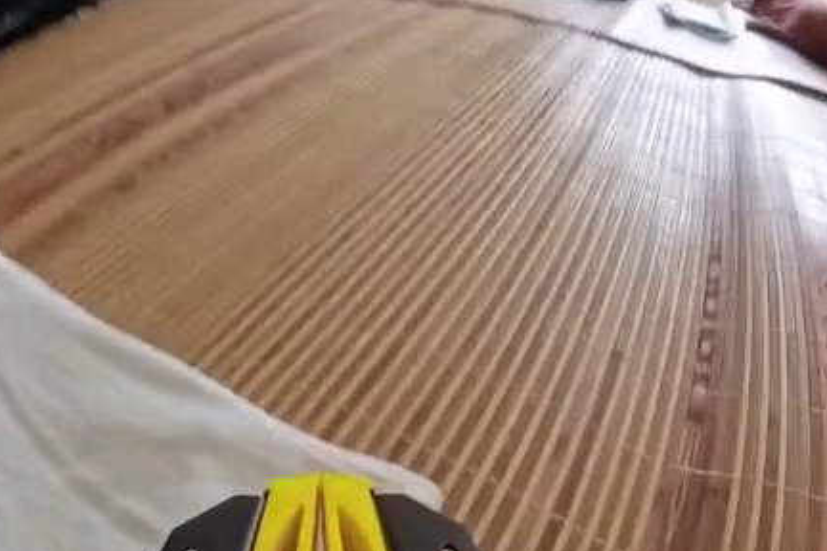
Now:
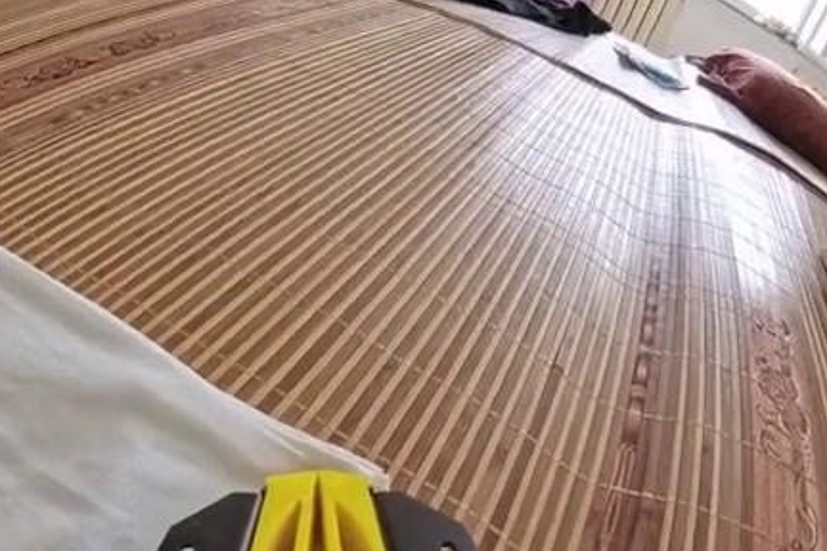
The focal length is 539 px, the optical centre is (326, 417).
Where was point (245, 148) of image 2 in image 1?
[301, 181]
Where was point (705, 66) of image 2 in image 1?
[752, 9]
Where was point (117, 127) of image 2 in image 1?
[180, 180]
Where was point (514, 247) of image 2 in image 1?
[568, 236]
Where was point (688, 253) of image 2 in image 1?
[748, 216]
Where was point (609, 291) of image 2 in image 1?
[669, 268]
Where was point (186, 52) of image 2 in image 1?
[235, 94]
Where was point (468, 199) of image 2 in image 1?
[520, 194]
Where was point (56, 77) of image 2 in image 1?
[117, 140]
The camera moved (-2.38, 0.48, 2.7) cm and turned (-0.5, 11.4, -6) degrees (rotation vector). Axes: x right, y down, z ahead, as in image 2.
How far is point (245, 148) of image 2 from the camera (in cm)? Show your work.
Match in image 1: (301, 181)
Lens distortion: too large to triangulate
Depth ≈ 44.7 cm
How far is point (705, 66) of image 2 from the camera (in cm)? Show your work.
Match in image 1: (752, 9)
Lens distortion: too large to triangulate
Depth ≈ 121.1 cm
